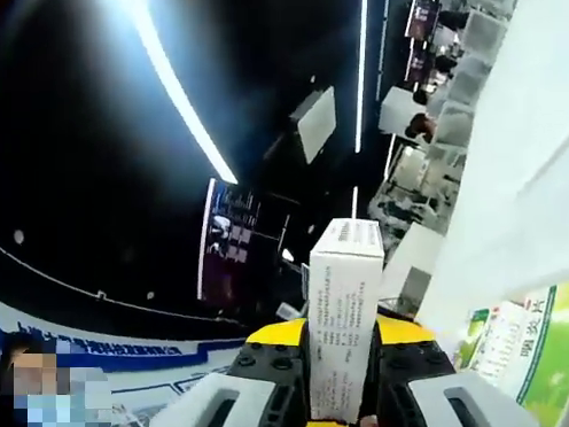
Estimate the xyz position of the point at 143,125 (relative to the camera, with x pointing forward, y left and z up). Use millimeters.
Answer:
(1731, 1240, 717)

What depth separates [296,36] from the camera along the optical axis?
101.07 inches

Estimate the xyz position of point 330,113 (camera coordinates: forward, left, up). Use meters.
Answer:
(3.533, -0.678, 1.578)

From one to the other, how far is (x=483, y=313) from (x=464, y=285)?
227 millimetres

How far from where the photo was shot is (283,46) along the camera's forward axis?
254.4 cm

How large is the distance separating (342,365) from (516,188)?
14.20 inches

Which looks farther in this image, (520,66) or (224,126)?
(224,126)

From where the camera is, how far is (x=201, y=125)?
189.1 centimetres

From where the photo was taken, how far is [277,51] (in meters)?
2.512

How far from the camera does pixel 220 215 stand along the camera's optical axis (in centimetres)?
94.8

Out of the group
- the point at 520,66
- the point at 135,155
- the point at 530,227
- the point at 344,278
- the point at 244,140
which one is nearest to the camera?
the point at 344,278

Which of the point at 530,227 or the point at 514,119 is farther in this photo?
the point at 514,119

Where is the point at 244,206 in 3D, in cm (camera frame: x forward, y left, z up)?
(92.7, 15.3, 2.8)

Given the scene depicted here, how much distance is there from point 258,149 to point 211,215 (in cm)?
232.9

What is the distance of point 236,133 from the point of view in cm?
273.6

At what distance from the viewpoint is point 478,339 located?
0.131 m

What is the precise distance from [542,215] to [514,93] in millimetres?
381

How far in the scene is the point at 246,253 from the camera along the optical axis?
3.250 feet

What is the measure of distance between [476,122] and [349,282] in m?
0.956

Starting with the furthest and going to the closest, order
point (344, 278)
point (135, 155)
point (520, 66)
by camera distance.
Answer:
point (135, 155)
point (520, 66)
point (344, 278)

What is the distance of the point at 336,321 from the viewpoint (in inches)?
3.78

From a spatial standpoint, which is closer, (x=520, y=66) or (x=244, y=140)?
(x=520, y=66)

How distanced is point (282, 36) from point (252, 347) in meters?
3.241
